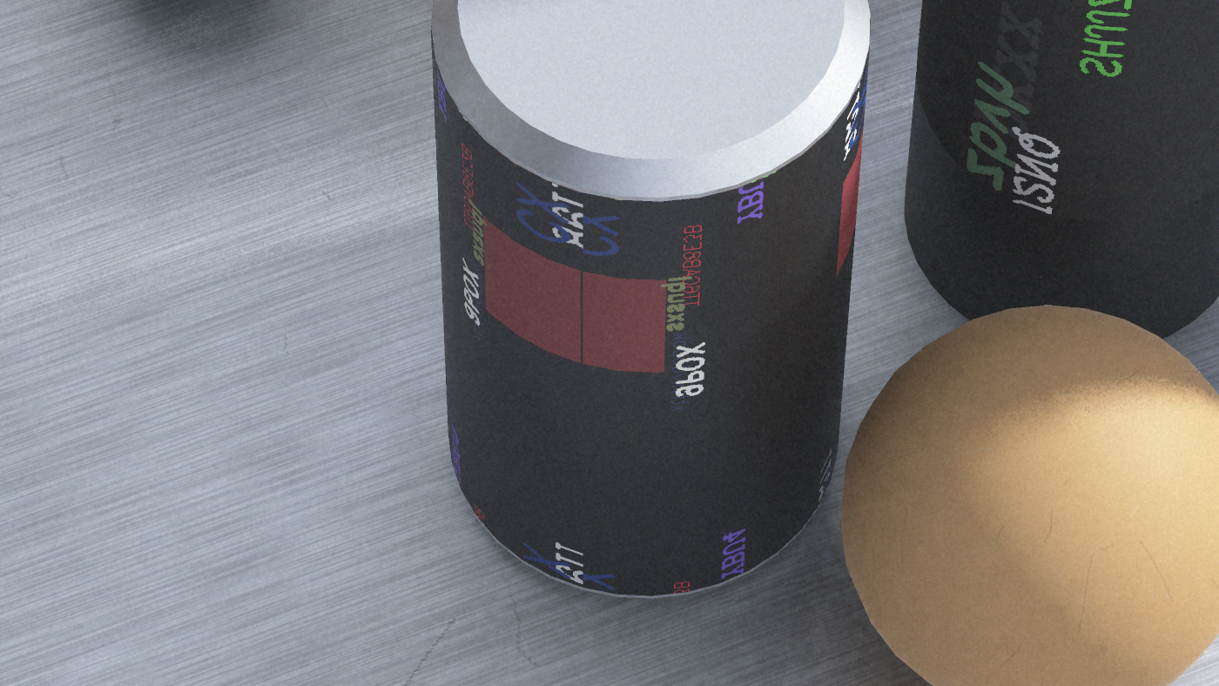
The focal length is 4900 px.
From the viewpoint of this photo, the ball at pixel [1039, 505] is 754 millimeters away.
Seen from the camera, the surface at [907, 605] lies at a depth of 768 millimeters.
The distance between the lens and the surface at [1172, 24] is 768 millimeters.
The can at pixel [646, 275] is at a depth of 734 millimeters.
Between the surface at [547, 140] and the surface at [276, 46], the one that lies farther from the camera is the surface at [276, 46].
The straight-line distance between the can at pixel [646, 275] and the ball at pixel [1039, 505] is 73 millimeters.
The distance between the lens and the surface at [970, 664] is 767 millimeters.
